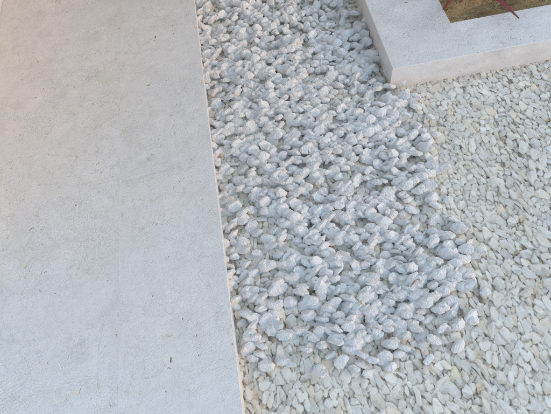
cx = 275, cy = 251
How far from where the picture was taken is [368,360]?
156 cm

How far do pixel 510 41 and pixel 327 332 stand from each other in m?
1.53

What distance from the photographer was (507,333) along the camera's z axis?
1.58 metres

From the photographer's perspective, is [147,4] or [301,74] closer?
[301,74]

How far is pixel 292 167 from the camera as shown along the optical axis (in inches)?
77.4

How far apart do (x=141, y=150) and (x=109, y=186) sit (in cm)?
21

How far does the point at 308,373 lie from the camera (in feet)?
5.19

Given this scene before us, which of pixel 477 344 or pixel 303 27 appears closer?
pixel 477 344

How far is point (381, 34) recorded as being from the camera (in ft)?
7.14

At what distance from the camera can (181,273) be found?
1.75 meters

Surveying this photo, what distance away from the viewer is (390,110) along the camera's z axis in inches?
80.6

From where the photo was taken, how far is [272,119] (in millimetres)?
2108

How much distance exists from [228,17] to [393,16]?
846 millimetres

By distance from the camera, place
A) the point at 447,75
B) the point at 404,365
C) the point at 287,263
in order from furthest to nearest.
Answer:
the point at 447,75, the point at 287,263, the point at 404,365

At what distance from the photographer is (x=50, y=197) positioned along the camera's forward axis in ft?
6.47

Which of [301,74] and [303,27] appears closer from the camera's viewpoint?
[301,74]

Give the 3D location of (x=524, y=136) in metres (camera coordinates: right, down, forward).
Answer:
(1.03, -0.48, 1.96)

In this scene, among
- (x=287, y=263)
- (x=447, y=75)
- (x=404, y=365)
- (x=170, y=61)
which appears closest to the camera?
(x=404, y=365)

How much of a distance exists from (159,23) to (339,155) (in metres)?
1.25

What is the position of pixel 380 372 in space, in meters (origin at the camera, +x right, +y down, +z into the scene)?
(0.34, 0.39, 1.56)

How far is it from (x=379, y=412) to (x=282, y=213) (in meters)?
0.81

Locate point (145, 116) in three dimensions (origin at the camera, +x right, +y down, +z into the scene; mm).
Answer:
(-587, -610, 2146)

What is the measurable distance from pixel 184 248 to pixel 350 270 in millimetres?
623
